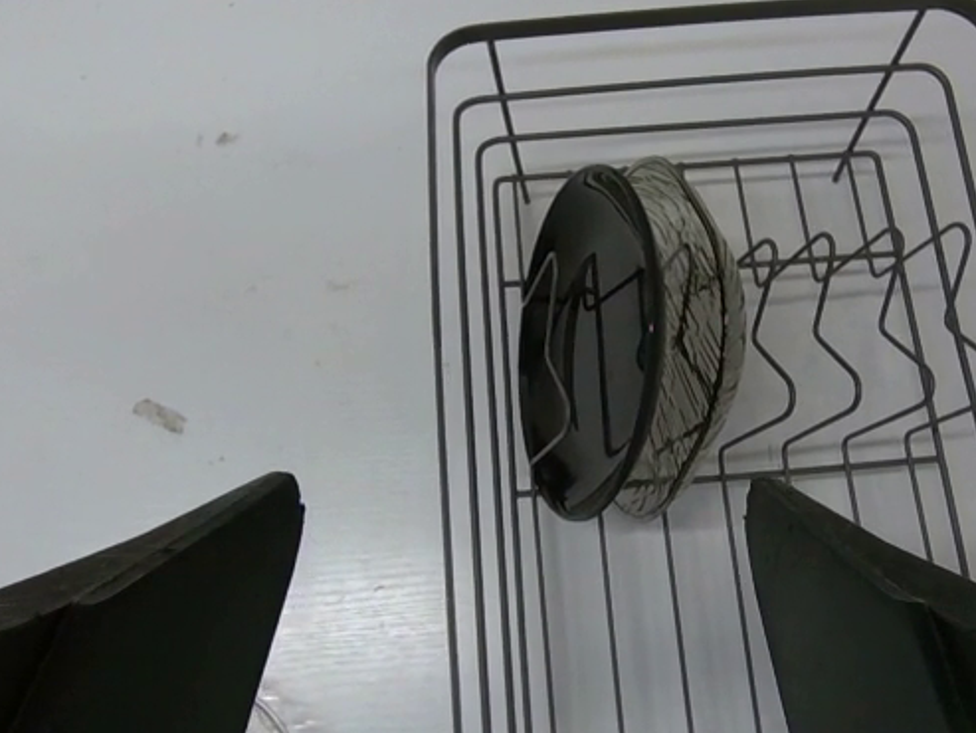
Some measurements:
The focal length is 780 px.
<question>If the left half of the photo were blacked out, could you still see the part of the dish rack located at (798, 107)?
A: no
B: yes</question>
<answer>B</answer>
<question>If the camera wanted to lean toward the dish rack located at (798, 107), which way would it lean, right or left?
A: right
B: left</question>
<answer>A</answer>
